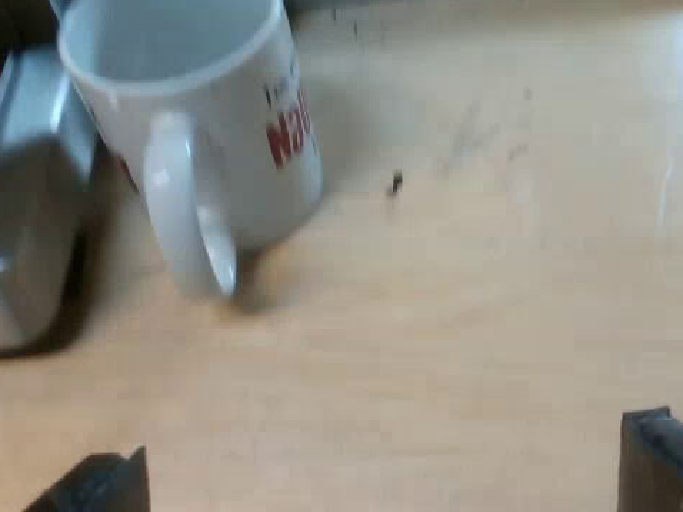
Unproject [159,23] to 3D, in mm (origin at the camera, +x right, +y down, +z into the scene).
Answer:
(-72, -91, 353)

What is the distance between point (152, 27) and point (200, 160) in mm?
78

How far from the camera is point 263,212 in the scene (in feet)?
1.152

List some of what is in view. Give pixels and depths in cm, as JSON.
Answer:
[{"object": "white mug", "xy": [196, 105], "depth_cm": 29.9}]

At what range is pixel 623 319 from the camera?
12.65 inches

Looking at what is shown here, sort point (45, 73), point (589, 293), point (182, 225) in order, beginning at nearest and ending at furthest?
point (182, 225) < point (589, 293) < point (45, 73)

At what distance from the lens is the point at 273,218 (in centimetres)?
35.7

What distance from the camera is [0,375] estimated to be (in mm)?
345

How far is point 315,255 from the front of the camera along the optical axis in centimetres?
36.1

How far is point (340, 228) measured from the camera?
0.369m

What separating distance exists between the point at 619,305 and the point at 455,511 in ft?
0.336

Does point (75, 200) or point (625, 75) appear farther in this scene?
point (625, 75)

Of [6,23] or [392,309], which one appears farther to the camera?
[6,23]

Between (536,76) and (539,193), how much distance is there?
7.4 cm

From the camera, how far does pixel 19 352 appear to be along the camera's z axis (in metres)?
0.351

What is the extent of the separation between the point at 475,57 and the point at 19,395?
0.836 ft

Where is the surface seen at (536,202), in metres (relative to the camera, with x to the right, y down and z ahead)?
(0.081, -0.022, 0.363)

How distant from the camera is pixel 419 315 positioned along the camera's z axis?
1.101 feet
